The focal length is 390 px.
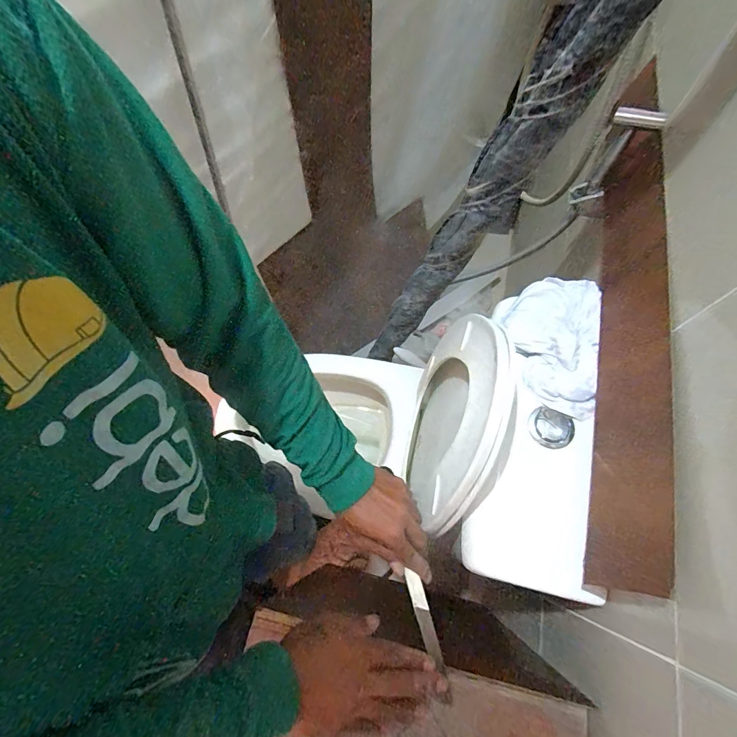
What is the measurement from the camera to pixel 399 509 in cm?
46.2

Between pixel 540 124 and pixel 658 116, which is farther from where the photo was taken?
pixel 658 116

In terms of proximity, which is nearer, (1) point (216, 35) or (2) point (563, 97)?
(2) point (563, 97)

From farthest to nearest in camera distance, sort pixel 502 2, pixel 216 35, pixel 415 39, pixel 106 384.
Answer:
pixel 415 39 > pixel 502 2 > pixel 216 35 > pixel 106 384

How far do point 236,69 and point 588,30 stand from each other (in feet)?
1.211

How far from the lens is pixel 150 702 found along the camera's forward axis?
0.299 m

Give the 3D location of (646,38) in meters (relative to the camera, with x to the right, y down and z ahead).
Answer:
(0.390, -0.464, 0.551)

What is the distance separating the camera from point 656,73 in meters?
0.590

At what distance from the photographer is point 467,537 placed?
47.7cm

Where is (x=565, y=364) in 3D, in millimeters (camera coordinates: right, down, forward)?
(249, -5, 496)

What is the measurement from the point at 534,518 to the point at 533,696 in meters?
0.191

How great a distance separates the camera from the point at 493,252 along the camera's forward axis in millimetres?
809

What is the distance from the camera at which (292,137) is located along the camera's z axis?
2.107ft

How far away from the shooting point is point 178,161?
25.3 cm

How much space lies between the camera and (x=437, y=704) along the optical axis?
439 mm

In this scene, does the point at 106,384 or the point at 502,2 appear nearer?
the point at 106,384

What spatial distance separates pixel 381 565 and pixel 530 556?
176mm

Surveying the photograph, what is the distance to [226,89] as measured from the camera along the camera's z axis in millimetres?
467

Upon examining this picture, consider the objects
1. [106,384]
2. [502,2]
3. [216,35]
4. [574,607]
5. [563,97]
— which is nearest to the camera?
[106,384]

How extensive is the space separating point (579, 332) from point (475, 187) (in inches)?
9.28

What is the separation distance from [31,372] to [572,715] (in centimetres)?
58.5

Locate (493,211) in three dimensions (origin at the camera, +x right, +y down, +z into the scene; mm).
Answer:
(172, -215, 536)

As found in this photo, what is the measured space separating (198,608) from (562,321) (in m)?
0.525
